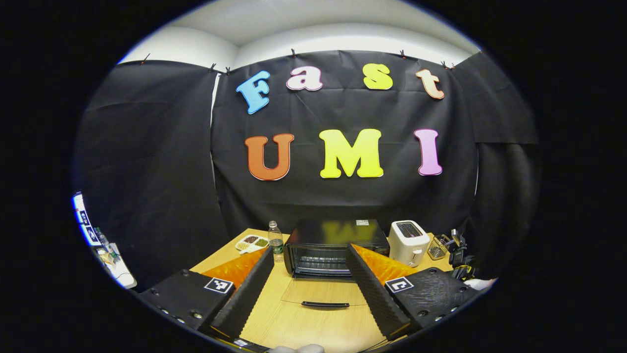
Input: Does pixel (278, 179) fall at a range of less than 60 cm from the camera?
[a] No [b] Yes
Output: [a]
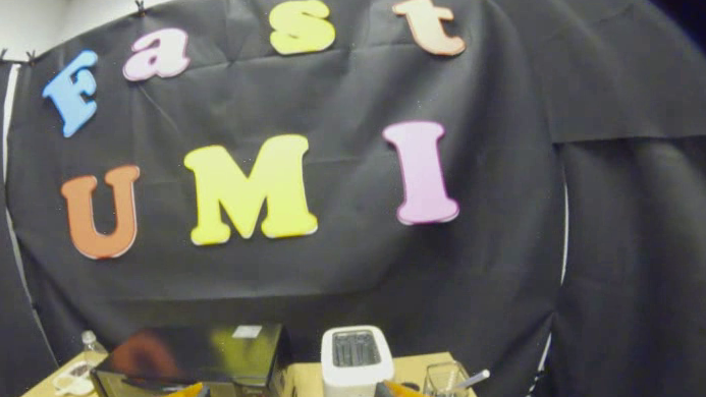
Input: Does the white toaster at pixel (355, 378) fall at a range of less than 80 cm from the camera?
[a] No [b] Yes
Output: [b]
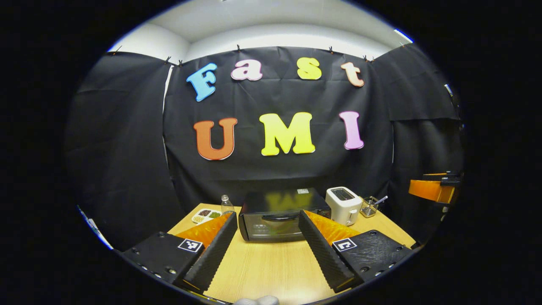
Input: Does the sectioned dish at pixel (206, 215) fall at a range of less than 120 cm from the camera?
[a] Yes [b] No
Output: [a]
